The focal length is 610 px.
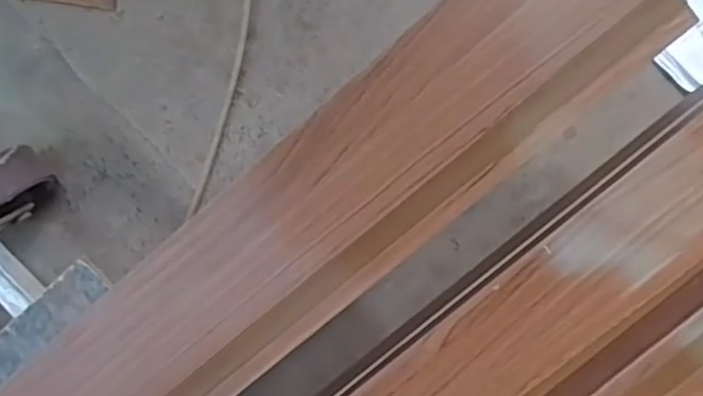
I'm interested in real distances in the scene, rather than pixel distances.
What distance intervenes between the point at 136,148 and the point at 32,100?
140 millimetres

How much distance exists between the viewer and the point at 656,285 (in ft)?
1.574

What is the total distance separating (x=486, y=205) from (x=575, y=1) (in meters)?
0.350

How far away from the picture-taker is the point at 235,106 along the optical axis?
2.444 feet

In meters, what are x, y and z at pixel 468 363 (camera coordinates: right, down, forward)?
(0.094, 0.133, 0.492)

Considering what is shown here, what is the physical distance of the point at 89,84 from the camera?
0.749 metres

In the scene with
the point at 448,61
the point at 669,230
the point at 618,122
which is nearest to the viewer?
the point at 448,61

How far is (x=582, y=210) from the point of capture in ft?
1.570

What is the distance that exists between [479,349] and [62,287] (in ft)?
1.292

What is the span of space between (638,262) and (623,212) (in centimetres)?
4.0

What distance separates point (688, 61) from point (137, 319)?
645mm

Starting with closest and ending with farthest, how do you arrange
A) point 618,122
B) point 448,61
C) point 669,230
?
point 448,61 → point 669,230 → point 618,122

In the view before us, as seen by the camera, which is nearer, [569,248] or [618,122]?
[569,248]

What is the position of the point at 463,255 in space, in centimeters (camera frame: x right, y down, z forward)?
(13.9, 7.1, 75.7)

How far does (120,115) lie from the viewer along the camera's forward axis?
0.756m

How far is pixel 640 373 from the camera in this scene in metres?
0.458

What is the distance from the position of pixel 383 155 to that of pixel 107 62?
0.467 m

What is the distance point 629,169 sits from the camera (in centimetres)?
47.4

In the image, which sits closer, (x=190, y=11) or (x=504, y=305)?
(x=504, y=305)

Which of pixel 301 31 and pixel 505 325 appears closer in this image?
pixel 505 325

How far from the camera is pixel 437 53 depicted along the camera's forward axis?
1.378 feet

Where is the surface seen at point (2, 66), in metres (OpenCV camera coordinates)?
(-0.432, -0.163, 0.745)

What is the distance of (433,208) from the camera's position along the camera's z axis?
17.48 inches
